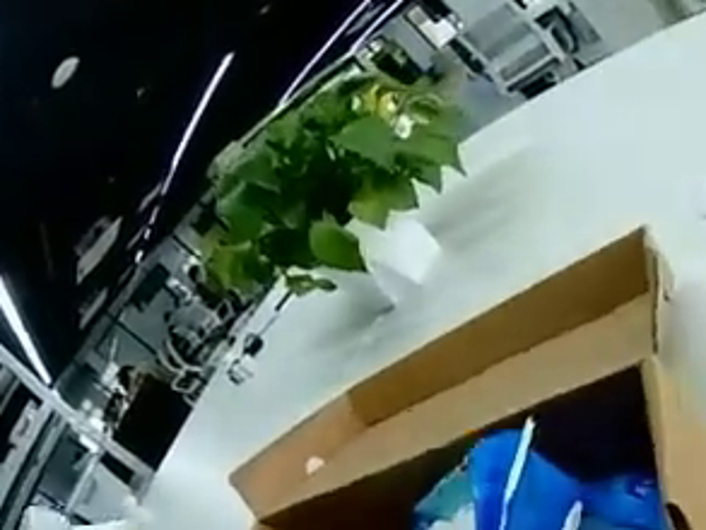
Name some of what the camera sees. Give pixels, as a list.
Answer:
- open brown cardboard shoe box (504, 415)

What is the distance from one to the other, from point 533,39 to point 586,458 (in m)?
3.165

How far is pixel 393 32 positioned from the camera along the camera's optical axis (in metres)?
5.856

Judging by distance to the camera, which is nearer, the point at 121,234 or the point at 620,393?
the point at 620,393

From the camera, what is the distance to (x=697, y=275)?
277 mm

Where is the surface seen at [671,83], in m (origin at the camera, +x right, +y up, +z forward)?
(0.377, 0.252, 0.525)

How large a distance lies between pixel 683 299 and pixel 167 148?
20.283 feet

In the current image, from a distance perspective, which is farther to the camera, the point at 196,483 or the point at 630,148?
the point at 196,483

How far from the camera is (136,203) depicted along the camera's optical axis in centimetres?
596.3

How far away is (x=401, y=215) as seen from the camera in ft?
2.217

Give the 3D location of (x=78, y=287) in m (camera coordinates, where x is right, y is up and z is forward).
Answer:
(-3.521, -0.110, 5.794)

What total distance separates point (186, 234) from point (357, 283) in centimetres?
605.6

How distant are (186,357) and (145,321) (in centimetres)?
77.2

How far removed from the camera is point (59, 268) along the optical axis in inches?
216.79

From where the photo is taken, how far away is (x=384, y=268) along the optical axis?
0.652 metres

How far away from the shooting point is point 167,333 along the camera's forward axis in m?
6.012

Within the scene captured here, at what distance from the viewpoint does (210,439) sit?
3.550 ft

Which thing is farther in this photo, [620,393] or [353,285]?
[353,285]
